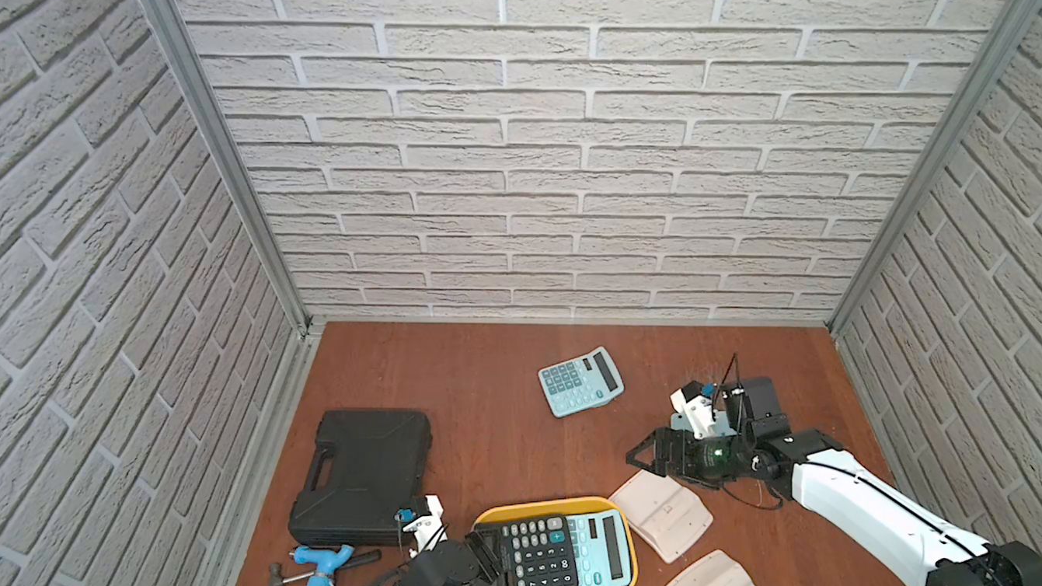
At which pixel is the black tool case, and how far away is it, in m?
(367, 465), 0.945 m
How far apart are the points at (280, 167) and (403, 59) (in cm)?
30.8
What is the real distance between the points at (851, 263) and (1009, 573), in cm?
84.3
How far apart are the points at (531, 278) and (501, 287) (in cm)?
7.0
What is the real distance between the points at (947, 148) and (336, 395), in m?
1.157
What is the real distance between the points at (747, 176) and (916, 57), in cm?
28.0
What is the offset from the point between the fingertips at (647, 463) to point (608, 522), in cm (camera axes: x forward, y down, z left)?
1.1, 9.3, 5.9
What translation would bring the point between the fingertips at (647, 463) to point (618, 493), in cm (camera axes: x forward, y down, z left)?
10.5, 6.7, 3.0
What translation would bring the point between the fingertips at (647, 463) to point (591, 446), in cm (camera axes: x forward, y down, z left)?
17.7, -0.4, 7.0
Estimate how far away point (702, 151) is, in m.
0.968
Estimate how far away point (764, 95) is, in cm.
89.6
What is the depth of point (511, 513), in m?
0.908
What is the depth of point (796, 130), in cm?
94.1
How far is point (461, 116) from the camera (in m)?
0.921
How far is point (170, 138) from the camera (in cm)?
82.8
